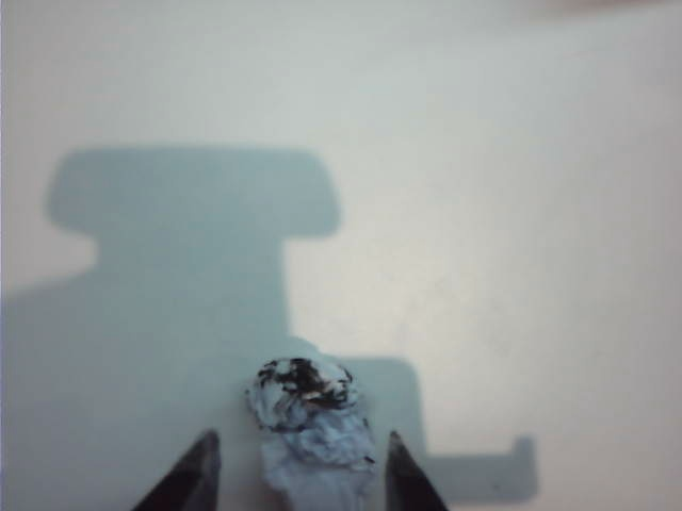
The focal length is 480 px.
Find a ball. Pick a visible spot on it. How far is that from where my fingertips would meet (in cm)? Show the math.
Where the fingertips would meet: pixel (302, 450), depth ≈ 9.5 cm
Ball: pixel (310, 410), depth ≈ 12.8 cm
Forward = object depth − fingertip depth = 12.8 − 9.5 = 3.3 cm
Right of the fingertips ≈ -0.1 cm
Down from the fingertips ≈ 0.3 cm
Total distance = √(forward² + right² + down²) = √(3.3² + (-0.1)² + 0.3²) = 3.3 cm
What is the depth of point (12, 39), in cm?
14.8
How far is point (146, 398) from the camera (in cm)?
14.6
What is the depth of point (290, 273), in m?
0.15
